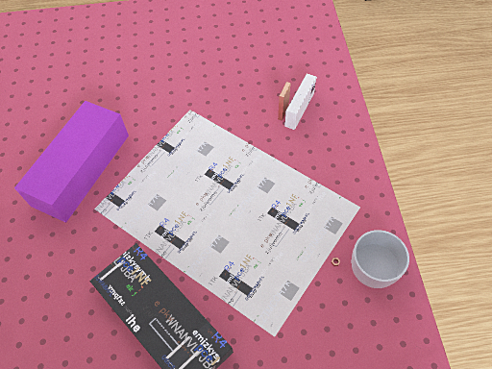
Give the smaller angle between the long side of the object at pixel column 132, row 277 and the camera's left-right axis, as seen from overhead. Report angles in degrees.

46°

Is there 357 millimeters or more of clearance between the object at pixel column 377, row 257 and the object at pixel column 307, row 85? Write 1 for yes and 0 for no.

0

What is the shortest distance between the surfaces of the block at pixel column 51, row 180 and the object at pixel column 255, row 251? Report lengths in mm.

23 millimeters

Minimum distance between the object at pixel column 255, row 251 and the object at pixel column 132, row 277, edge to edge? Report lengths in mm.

9 millimeters

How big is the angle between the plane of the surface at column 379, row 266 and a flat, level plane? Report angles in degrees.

0°

